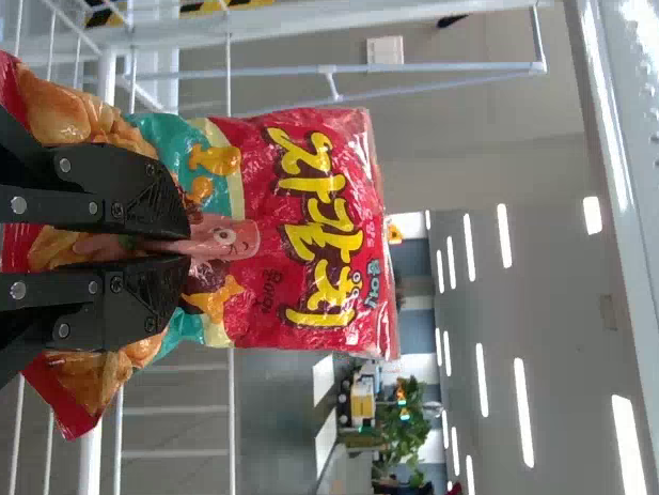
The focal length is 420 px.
Question: Say the depth of point [558, 40]. Measure in feet.
Answer: 4.2

Question: Which would the camera see as farther away: point [592, 99] or point [528, 17]?
Answer: point [528, 17]

Question: Is point [444, 45] farther from the camera than point [293, 14]? Return a boolean.
Answer: True

Question: Compute the depth of point [578, 163] in camera coordinates. Measure in feet.
Answer: 4.9

